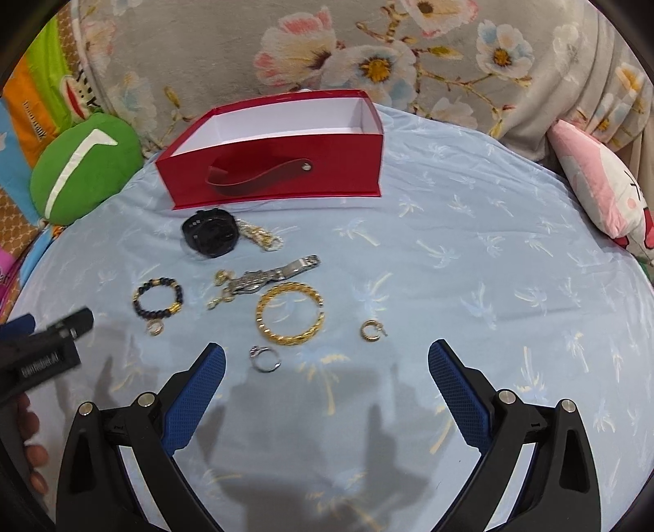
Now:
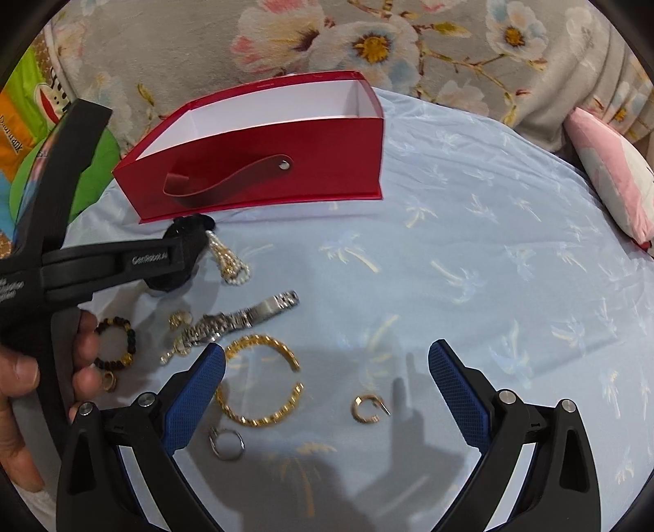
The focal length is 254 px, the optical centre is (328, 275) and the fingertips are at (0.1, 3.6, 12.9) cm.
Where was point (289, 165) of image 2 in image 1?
[310, 167]
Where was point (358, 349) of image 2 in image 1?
[363, 293]
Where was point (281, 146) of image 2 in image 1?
[302, 152]
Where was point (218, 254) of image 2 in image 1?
[253, 231]
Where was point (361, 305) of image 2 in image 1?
[365, 266]
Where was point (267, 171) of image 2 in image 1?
[292, 171]
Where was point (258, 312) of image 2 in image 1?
[288, 269]
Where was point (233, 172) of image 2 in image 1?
[264, 170]
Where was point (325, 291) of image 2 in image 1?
[338, 257]
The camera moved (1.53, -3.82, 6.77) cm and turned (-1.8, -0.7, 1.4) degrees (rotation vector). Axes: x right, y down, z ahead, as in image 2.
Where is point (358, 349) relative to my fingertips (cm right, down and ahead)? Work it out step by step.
In image 1: (363, 293)
Lens distortion: small
Without the rotation = (363, 293) rotated by (1.8, 0.7, -1.4) degrees = (366, 284)
Parallax in y = 284 - 349 = -65 px
Pixels from centre = 284 - 275 = 9 px
Depth = (focal length * move down - pixels from centre * move ahead) / parallax = (254 * (-3.82) - 9 * 6.77) / (-65) = (-970.28 - 60.93) / (-65) = -1031.21 / (-65) = 15.9 cm
Right of the camera: about 1.9 cm
Down from the camera: about 4.8 cm
Offset = (right, down, depth) - fingertips = (1.9, 4.8, 15.9) - (0.1, 3.6, 12.9) = (1.8, 1.2, 3.0) cm
Between the fingers? no
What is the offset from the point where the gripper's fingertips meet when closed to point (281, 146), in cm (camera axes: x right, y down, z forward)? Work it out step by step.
In image 1: (302, 152)
Lens distortion: too large to triangulate
Depth: about 21.0 cm
Right of the camera: about -4.3 cm
Down from the camera: about -11.8 cm
Offset = (right, down, depth) - fingertips = (-4.3, -11.8, 21.0) - (0.1, 3.6, 12.9) = (-4.4, -15.4, 8.1) cm
Between the fingers? no
